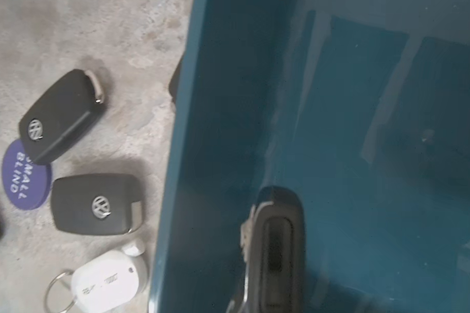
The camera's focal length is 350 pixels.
Compared to 20 millimeters, is the key @ 69,108 wider?
Answer: yes
Depth estimate for the key @ 69,108, please. Use millimeters. Leave out the unit.
Answer: 218
